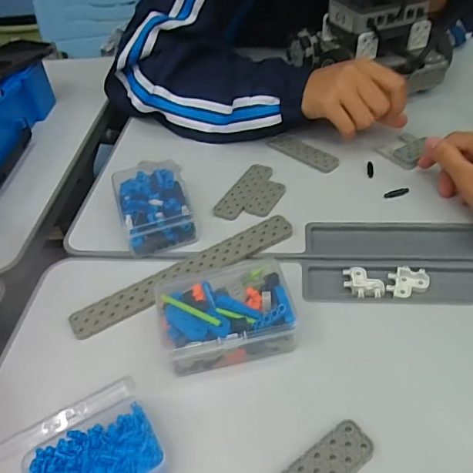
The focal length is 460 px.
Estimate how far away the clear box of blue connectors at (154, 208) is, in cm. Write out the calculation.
Edge pixels: (141, 162), (164, 251)
True size ≈ 8.9 cm
Size in the image = sqrt((164 - 141)^2 + (251 - 162)^2) = 92 px
Distance from the camera = focal length * true size / size in the image = 460 * 8.9 / 92 = 44.5 cm
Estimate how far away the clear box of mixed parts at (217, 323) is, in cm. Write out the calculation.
Edge pixels: (161, 332), (292, 301)
True size ≈ 9.9 cm
Size in the image = sqrt((292 - 161)^2 + (332 - 301)^2) = 135 px
Distance from the camera = focal length * true size / size in the image = 460 * 9.9 / 135 = 33.7 cm
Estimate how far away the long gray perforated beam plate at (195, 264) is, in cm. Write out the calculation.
Edge pixels: (71, 330), (289, 222)
True size ≈ 20.5 cm
Size in the image = sqrt((289 - 71)^2 + (330 - 222)^2) = 243 px
Distance from the camera = focal length * true size / size in the image = 460 * 20.5 / 243 = 38.8 cm
